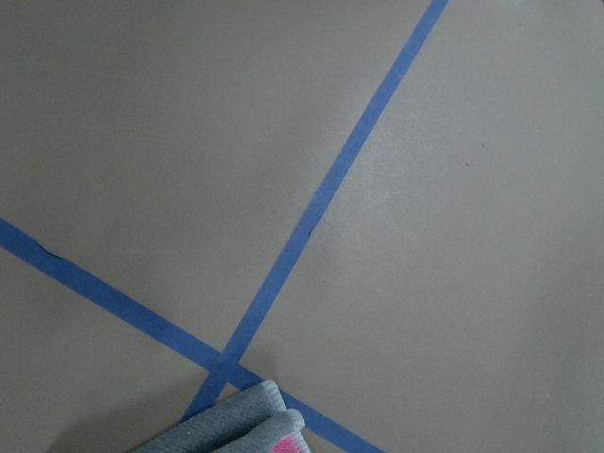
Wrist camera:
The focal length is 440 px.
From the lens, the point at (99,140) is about 21.0 centimetres away.
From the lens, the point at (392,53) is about 28.1 centimetres away.
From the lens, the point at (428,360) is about 26.4 centimetres away.
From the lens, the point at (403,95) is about 28.0 centimetres away.
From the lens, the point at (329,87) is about 26.1 centimetres away.
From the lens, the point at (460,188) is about 28.9 centimetres away.
